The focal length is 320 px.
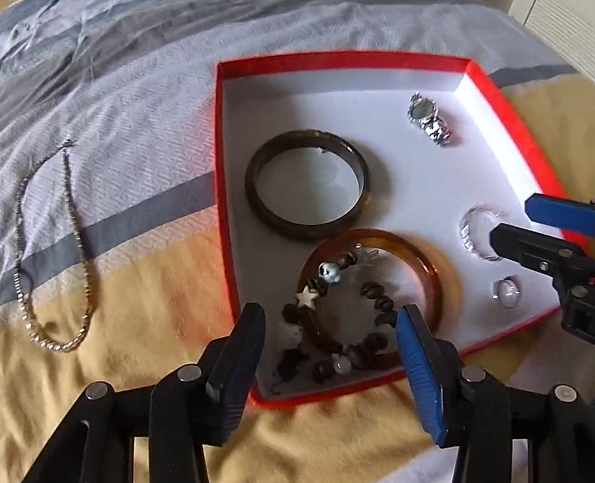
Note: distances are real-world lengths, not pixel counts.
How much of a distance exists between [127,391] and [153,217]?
124 mm

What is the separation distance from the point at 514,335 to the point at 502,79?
10.32 inches

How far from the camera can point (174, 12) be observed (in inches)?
12.48

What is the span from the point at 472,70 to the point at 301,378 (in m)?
0.26

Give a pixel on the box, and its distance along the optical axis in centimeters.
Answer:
[350, 59], 20.8 centimeters

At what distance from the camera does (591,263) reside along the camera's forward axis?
3.68 inches

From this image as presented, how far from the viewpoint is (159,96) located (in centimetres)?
23.0

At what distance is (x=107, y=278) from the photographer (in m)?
0.16

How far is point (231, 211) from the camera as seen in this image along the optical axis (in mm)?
180

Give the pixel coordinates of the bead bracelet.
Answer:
[340, 317]

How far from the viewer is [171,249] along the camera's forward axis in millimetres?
170

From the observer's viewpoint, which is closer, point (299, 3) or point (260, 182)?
point (260, 182)

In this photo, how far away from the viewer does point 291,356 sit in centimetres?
14.7

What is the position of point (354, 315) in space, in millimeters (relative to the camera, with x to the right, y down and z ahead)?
(28, 38, 159)

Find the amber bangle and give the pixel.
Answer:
(376, 269)

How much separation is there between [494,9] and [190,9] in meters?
0.51

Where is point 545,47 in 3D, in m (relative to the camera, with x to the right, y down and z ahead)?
(0.391, -0.314, 0.335)

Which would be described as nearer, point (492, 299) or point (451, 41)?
point (492, 299)

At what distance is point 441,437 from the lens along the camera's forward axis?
0.199ft

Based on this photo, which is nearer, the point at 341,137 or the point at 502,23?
the point at 341,137
